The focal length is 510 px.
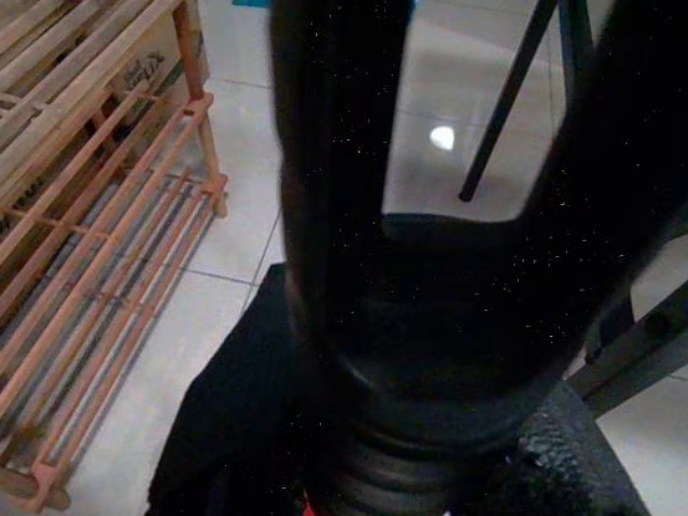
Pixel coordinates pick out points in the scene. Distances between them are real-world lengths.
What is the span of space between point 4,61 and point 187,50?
0.771 feet

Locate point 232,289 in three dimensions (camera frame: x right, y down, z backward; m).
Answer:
(-0.190, 0.054, -0.866)

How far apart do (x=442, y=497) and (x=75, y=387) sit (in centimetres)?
79.2

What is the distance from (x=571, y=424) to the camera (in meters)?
0.06

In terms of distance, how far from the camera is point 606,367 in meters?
0.34

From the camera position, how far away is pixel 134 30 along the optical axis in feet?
1.76

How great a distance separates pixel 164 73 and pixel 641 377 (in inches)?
27.79

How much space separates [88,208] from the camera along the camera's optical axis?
0.73 metres

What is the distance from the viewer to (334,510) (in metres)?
0.07

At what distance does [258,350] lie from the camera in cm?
6.4

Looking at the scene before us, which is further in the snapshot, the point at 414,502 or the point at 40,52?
the point at 40,52

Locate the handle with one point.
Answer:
(419, 330)

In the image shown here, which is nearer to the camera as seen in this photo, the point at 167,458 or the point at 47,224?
the point at 167,458

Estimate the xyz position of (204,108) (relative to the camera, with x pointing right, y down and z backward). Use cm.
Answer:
(-20.9, -22.4, -75.6)

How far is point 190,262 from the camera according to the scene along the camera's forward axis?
891 mm

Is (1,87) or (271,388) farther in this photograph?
(1,87)

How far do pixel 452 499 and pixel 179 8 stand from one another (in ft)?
2.30

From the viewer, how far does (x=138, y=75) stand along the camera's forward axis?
71.5 cm
